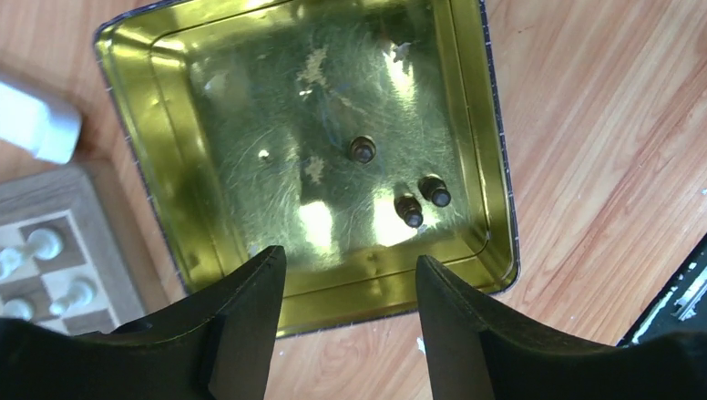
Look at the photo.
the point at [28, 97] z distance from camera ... 21.0cm
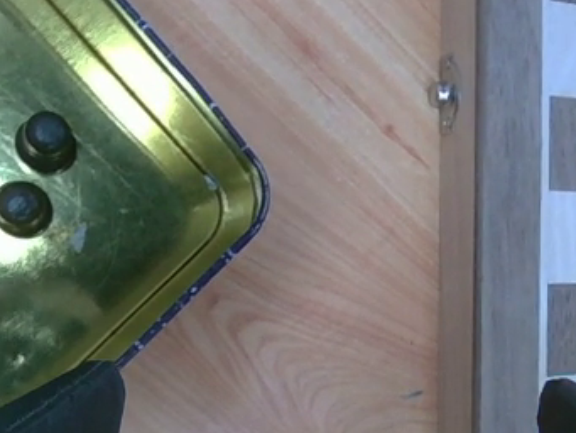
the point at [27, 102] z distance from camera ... 21.0cm
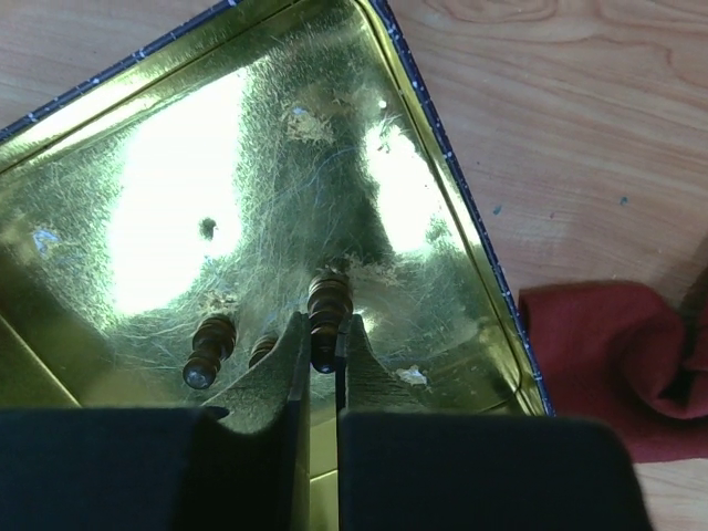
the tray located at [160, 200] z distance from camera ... 16.3cm
